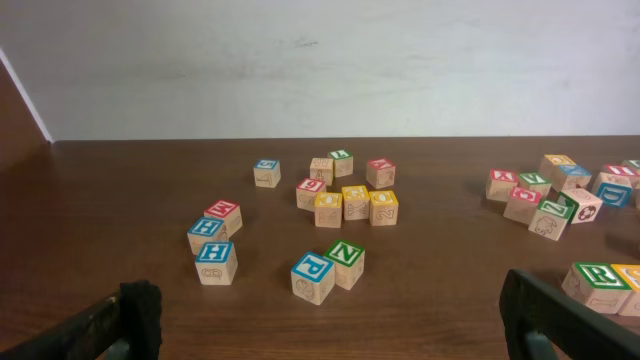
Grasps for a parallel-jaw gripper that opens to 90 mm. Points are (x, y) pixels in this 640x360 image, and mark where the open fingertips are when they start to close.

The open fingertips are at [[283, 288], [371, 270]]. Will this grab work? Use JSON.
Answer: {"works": true}

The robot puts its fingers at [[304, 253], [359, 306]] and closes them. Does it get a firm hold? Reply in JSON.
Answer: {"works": true}

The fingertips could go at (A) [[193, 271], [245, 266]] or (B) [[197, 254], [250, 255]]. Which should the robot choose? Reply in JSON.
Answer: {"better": "A", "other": "blocked"}

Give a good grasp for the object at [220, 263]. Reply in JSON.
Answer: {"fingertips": [[194, 269], [245, 270]]}

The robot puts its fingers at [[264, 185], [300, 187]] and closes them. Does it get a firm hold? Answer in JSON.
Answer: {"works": false, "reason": "finger_hits_object"}

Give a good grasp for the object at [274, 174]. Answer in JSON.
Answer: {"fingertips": [[251, 177], [285, 180]]}

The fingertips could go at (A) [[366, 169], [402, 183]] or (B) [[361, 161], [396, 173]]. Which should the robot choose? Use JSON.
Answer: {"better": "A", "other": "slips"}

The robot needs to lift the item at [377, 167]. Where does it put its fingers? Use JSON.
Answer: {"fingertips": [[363, 181], [396, 175]]}

